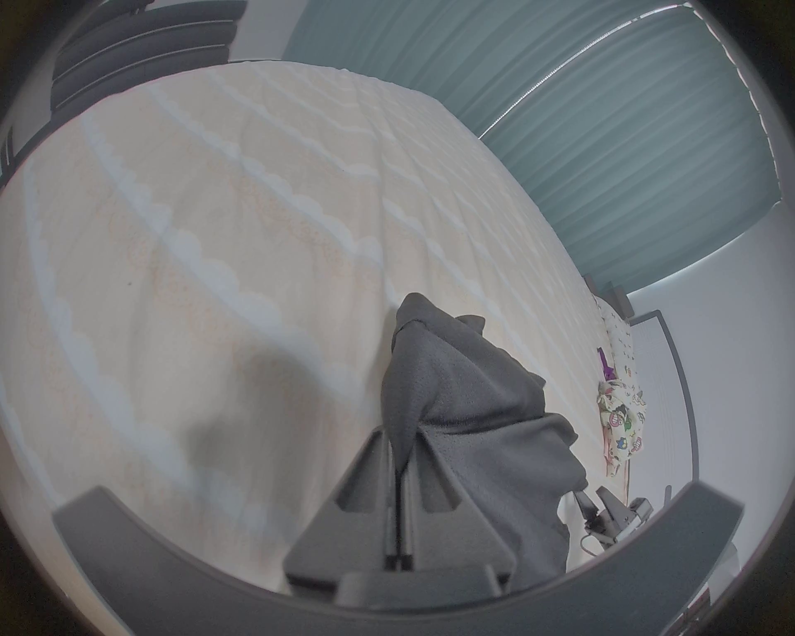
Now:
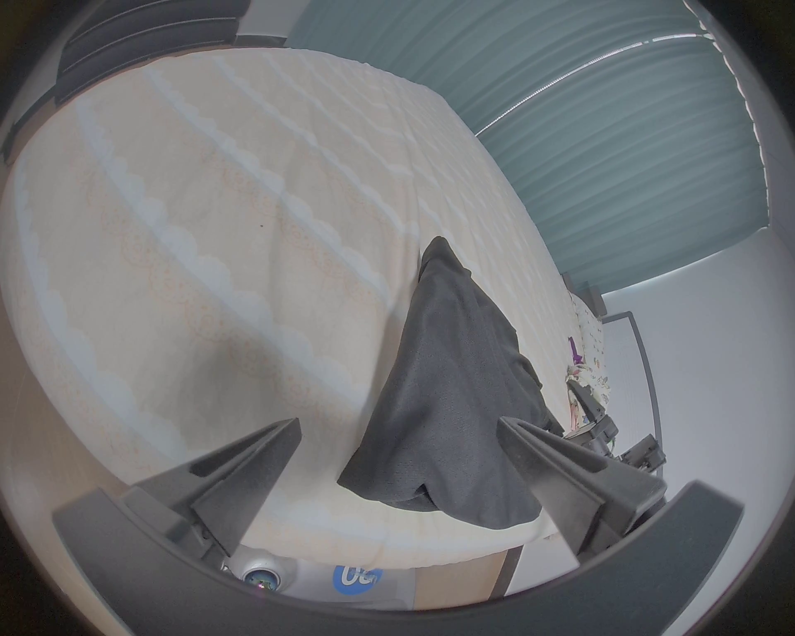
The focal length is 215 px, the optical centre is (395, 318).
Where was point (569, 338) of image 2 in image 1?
[598, 349]
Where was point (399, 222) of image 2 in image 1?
[348, 239]
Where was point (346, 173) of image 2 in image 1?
[270, 183]
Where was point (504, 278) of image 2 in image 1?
[519, 295]
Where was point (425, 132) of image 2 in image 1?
[411, 130]
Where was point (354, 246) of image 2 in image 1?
[258, 290]
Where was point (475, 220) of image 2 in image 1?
[477, 225]
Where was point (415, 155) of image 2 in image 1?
[390, 152]
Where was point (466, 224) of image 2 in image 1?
[463, 231]
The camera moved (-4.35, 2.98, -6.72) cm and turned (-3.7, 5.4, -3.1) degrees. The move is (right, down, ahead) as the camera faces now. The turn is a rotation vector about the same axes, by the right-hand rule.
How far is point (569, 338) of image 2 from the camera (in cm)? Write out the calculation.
Match in image 1: (598, 349)
Lens distortion: too large to triangulate
Depth ≈ 75.9 cm
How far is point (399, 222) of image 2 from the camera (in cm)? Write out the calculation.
Match in image 1: (348, 239)
Lens distortion: small
With the camera's turn undone = (348, 239) rotated by (3.7, -5.4, 3.1) degrees = (330, 217)
Shift in x = 330 - 399 = -69 px
Pixels from centre = 330 - 395 = -65 px
Depth = (focal length * move right - pixels from centre * move ahead) / shift = (215 * (-4.35) - (-65) * (-6.72)) / (-69) = (-935.25 - 436.8) / (-69) = -1372.05 / (-69) = 19.9 cm
